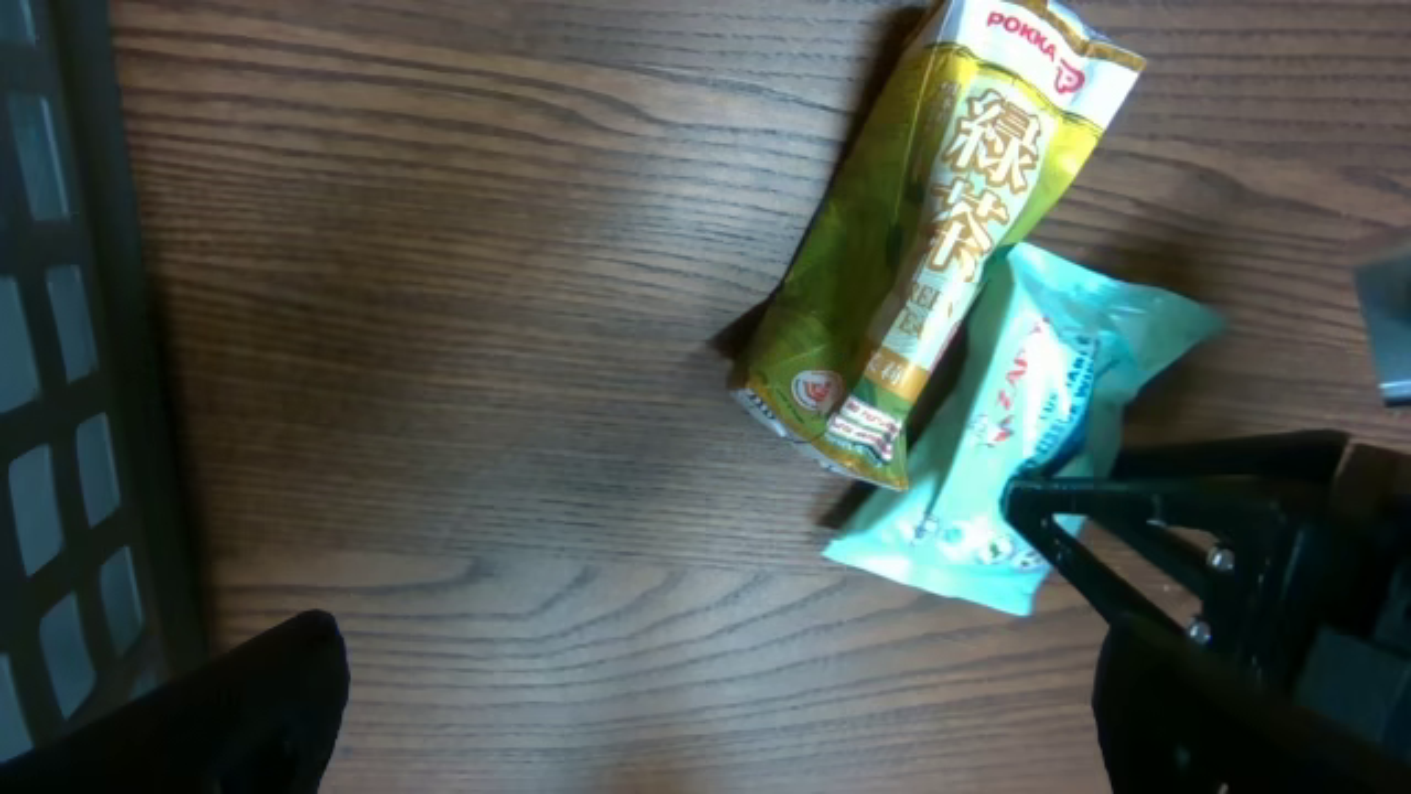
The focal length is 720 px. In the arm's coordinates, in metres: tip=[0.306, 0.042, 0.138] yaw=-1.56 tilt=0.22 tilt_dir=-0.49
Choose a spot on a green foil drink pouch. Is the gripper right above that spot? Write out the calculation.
Green foil drink pouch: at (1006, 89)
Where the gripper would land: (659, 384)
Gap right in the picture ≈ 0.083 m
Gap up in the picture ≈ 0.085 m
Picture right, in the arm's axes = (cos(yaw), sin(yaw)) = (cos(-1.56), sin(-1.56)) = (0.011, -1.000)
Picture up, in the arm's axes = (-sin(yaw), cos(yaw)) = (1.000, 0.011)
Move = gap right * picture right + gap up * picture up = 0.083 * (0.011, -1.000) + 0.085 * (1.000, 0.011) = (0.086, -0.082) m
Target = tip + move = (0.306, 0.042) + (0.086, -0.082) = (0.392, -0.040) m
Distance to move = sqrt(0.086^2 + (-0.082)^2) = 0.119 m
Lined up (within 0.02 m)? 0.119 >= 0.02, so no
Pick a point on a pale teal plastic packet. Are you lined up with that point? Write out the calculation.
Pale teal plastic packet: at (1074, 331)
Where the gripper would land: (659, 384)
Gap right in the picture ≈ 0.123 m
Gap up in the picture ≈ 0.022 m
Picture right, in the arm's axes = (cos(yaw), sin(yaw)) = (cos(-1.56), sin(-1.56)) = (0.011, -1.000)
Picture up, in the arm's axes = (-sin(yaw), cos(yaw)) = (1.000, 0.011)
Move = gap right * picture right + gap up * picture up = 0.123 * (0.011, -1.000) + 0.022 * (1.000, 0.011) = (0.023, -0.123) m
Target = tip + move = (0.306, 0.042) + (0.023, -0.123) = (0.329, -0.081) m
Distance to move = sqrt(0.023^2 + (-0.123)^2) = 0.125 m
Lined up (within 0.02 m)? 0.125 >= 0.02, so no
